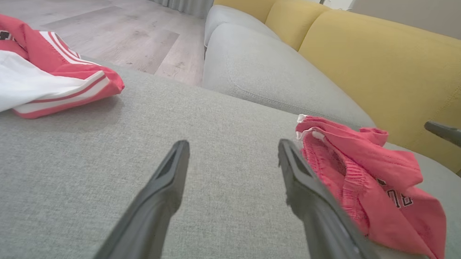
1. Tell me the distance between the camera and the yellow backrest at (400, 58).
2.6 feet
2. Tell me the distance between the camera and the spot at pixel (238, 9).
8.5 feet
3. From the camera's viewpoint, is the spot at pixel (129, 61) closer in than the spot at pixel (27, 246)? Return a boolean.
false
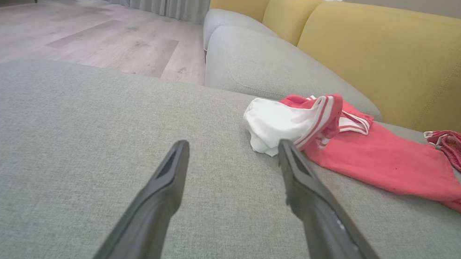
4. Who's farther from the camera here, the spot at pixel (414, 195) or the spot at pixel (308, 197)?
the spot at pixel (414, 195)
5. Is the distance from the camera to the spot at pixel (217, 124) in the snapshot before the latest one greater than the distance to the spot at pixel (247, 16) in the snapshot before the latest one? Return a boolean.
false
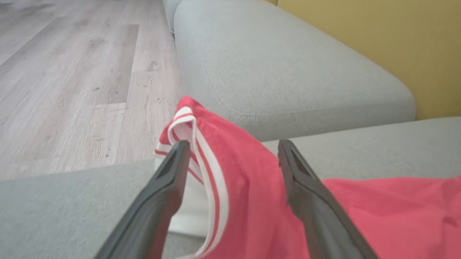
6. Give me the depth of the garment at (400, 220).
0.7 feet
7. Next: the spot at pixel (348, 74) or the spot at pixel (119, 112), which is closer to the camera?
the spot at pixel (348, 74)
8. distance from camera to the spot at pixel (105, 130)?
2.9 feet
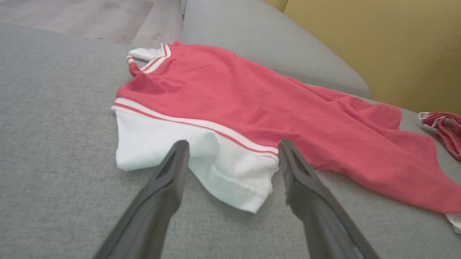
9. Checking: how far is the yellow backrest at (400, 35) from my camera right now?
2.2 feet
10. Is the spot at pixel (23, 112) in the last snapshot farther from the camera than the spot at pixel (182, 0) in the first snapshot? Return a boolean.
false
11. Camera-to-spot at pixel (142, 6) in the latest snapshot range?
6.0 feet
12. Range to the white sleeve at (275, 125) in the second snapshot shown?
0.8 feet
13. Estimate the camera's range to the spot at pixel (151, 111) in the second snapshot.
1.0 feet
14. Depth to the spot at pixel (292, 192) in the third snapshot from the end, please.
0.3 feet
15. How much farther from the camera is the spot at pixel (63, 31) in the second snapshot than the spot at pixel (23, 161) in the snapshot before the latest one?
3.0 feet
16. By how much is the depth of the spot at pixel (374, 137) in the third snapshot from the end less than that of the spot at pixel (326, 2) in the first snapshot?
5.6 feet
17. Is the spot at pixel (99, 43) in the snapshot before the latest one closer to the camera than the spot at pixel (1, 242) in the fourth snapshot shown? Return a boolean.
false
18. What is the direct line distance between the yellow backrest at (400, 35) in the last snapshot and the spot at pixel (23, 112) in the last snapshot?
3.0 feet
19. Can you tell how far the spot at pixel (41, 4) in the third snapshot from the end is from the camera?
7.2 feet
